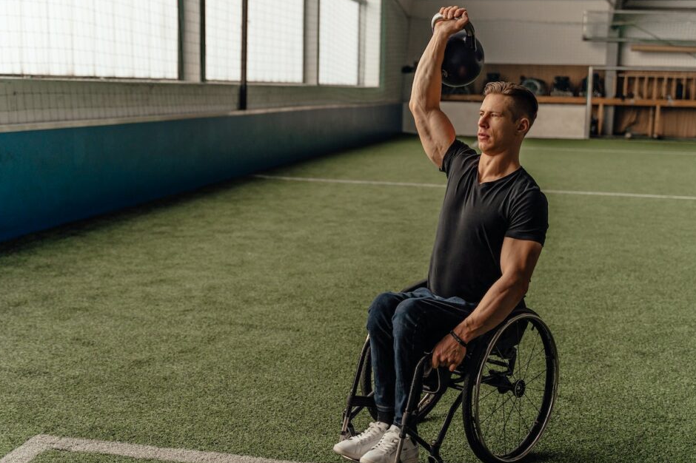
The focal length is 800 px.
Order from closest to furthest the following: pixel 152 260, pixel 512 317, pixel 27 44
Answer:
1. pixel 512 317
2. pixel 152 260
3. pixel 27 44

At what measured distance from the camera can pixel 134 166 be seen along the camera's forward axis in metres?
7.26

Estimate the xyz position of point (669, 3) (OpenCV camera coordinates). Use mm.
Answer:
(7374, -5235, 18235)

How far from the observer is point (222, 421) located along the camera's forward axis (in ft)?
8.79

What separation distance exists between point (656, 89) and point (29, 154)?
51.1 ft

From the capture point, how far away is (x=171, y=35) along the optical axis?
827 cm

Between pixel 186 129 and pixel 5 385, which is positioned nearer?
pixel 5 385

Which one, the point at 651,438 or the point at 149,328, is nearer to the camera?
the point at 651,438

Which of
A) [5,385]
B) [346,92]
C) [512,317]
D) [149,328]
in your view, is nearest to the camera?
[512,317]

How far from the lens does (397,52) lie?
1831cm

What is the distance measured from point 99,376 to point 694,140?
56.0 ft

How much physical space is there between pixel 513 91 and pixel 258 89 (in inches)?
329

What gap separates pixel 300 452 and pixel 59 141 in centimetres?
445

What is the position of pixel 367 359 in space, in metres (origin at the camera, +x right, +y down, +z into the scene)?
(0.06, 0.39, 2.44)

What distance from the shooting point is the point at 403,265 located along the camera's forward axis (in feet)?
16.7

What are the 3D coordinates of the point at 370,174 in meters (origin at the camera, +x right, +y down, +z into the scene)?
(0.28, -0.71, 9.95)

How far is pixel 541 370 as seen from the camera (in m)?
3.25

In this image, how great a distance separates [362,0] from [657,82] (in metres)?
7.54

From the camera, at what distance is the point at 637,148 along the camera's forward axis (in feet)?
49.7

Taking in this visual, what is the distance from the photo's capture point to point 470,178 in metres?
2.35

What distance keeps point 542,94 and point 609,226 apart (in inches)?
513

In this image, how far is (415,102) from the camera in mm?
2552

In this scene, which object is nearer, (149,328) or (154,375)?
(154,375)
